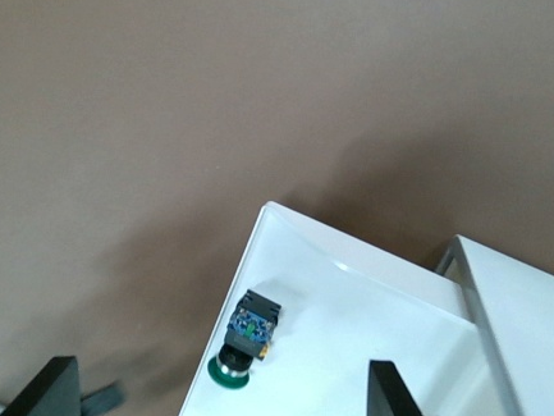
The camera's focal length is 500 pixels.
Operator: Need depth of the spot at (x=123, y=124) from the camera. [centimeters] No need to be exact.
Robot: approximately 47 centimeters
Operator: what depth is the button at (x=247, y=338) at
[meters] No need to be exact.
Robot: approximately 0.42 meters
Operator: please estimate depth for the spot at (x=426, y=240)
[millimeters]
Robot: approximately 457 millimeters
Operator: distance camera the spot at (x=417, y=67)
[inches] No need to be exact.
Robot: approximately 16 inches
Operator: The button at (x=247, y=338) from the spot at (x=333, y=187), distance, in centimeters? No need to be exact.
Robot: approximately 15 centimeters
